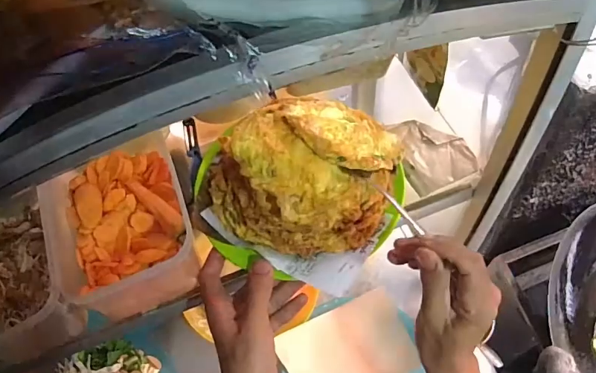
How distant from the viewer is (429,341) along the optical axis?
334mm

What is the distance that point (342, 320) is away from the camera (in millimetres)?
643

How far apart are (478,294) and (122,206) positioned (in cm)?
36.2

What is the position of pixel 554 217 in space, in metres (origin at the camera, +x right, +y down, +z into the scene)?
(0.500, 0.047, 0.795)

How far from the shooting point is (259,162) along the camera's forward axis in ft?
1.33

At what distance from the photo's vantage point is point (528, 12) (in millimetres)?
238

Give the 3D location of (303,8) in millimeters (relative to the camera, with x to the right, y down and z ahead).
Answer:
(2, -89, 215)

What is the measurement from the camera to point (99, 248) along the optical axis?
444 millimetres

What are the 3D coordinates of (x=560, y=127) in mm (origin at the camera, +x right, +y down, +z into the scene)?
(350, -91, 543)

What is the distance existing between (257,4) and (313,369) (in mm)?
541

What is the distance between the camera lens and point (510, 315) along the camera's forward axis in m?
0.72

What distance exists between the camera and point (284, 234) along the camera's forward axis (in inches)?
16.79

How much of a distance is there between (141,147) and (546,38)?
44.0 cm

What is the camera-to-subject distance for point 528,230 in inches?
32.05

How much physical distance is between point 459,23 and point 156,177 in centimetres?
37.0

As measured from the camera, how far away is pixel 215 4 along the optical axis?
21.7cm
